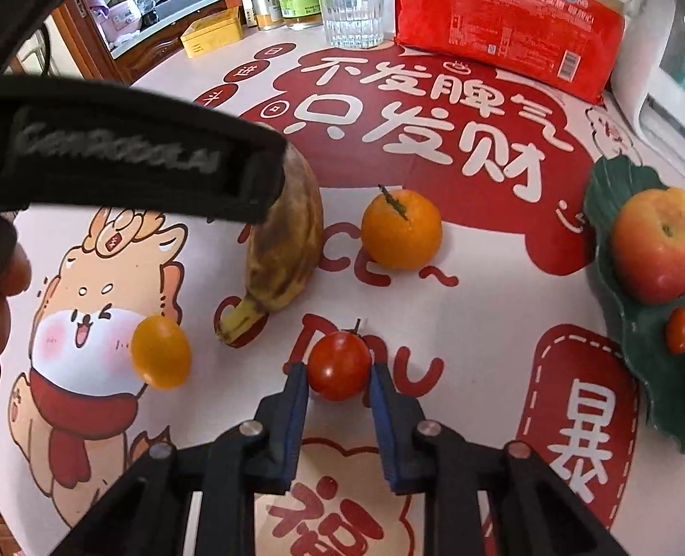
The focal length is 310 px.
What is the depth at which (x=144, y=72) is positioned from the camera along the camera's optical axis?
871mm

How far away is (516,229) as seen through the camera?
0.16 metres

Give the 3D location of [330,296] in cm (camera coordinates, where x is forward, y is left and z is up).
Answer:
(14.9, 0.6, -0.9)

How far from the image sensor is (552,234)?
157 mm

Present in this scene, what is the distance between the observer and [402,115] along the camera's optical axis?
21.6 cm

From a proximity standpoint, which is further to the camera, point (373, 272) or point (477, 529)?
point (373, 272)

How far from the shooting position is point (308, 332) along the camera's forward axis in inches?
5.57

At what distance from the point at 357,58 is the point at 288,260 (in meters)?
0.29

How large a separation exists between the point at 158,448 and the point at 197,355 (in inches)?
3.28

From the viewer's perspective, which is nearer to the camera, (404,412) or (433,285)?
(404,412)

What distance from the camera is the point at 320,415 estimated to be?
4.86 inches

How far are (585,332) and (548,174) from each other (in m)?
0.12

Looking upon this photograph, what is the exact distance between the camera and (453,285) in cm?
14.7

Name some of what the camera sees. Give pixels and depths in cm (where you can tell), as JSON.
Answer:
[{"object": "banana", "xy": [288, 244], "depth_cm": 13.2}, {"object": "plate", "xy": [654, 362]}, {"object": "tomato", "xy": [340, 365], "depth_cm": 11.0}, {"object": "table", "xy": [476, 308], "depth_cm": 14.0}, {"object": "orange", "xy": [402, 229], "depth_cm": 12.8}]

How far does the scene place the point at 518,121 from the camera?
21.3 centimetres

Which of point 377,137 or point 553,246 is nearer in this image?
point 553,246

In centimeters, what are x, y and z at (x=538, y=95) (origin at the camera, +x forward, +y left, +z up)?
(24.2, -22.2, 21.1)

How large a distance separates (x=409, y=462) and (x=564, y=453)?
107 millimetres
